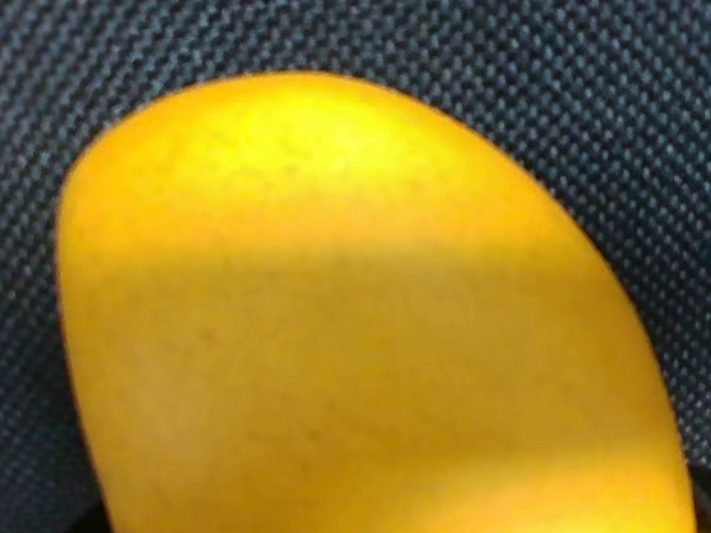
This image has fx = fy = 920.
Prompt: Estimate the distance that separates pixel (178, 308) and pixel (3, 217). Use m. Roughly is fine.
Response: Approximately 0.04 metres.

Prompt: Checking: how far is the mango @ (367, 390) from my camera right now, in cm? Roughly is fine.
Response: It's about 8 centimetres away.

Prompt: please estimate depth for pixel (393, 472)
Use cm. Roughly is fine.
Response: Close to 8 centimetres.

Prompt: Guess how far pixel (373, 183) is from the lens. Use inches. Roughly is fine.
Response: Approximately 3 inches.

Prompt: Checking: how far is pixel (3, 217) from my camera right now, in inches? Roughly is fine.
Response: 4 inches or so.

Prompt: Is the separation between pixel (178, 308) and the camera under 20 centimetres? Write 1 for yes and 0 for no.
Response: 1

